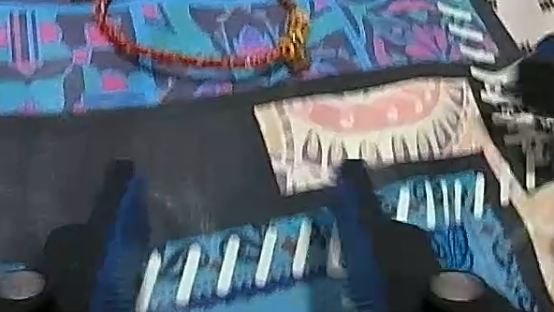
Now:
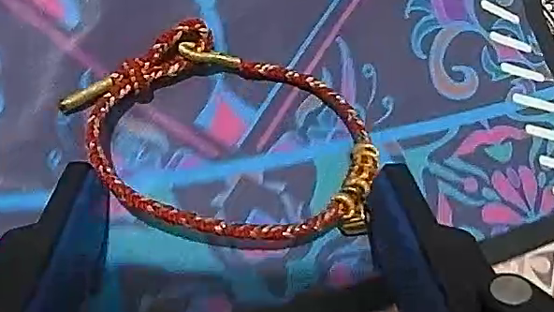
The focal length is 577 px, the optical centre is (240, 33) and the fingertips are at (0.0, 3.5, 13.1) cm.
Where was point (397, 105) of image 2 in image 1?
out of view
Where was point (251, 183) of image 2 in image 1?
[242, 12]
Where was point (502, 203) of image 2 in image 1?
[421, 45]
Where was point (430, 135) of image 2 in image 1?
out of view
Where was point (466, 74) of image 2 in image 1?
out of view
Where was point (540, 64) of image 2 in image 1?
out of view
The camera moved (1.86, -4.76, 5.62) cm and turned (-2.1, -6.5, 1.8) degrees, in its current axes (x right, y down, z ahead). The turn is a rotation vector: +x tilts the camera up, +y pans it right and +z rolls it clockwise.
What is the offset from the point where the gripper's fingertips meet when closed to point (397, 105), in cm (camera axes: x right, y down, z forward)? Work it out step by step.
Match in image 1: out of view, so can't triangulate
Depth by eye ~ 14.4 cm
Right of the camera = (x - centre x) * depth / focal length = (397 - 240) * 14.4 / 577 = 3.9 cm
Down from the camera = (y - centre y) * depth / focal length = (105 - 33) * 14.4 / 577 = 1.8 cm
Offset = (right, down, depth) - fingertips = (3.9, 1.8, 14.4) - (0.0, 3.5, 13.1) = (3.9, -1.7, 1.3) cm
Between the fingers? no
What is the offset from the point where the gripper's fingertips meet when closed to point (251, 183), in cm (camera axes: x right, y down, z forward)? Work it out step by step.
Match in image 1: (242, 12)
Lens distortion: small
Without the rotation = (242, 12) rotated by (2.1, 6.5, -1.8) degrees = (307, -11)
Shift in y = -11 - 183 = -194 px
Pixels from centre = -11 - 33 = -44 px
Depth = (focal length * move down - pixels from centre * move ahead) / shift = (577 * (-4.76) - (-44) * 5.62) / (-194) = (-2746.52 - (-247.28)) / (-194) = -2499.24 / (-194) = 12.9 cm
Right of the camera = (x - centre x) * depth / focal length = (251 - 240) * 12.9 / 577 = 0.2 cm
Down from the camera = (y - centre y) * depth / focal length = (183 - 33) * 12.9 / 577 = 3.4 cm
Offset = (right, down, depth) - fingertips = (0.2, 3.4, 12.9) - (0.0, 3.5, 13.1) = (0.2, -0.1, -0.2) cm
Between the fingers? yes
